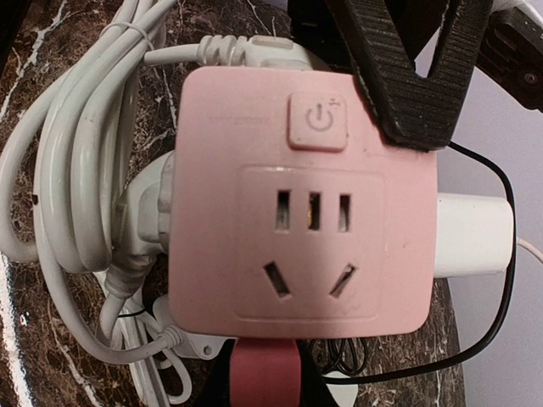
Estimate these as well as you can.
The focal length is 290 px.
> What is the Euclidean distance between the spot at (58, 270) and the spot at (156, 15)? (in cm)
~10.3 centimeters
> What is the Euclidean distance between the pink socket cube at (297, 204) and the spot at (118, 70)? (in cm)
~7.3 centimeters
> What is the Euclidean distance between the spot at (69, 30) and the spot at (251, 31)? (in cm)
~28.3 centimeters
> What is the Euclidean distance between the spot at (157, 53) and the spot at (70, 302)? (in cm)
~8.7 centimeters
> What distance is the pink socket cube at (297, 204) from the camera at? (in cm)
~5.8 centimeters
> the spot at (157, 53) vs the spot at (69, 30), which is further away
the spot at (69, 30)
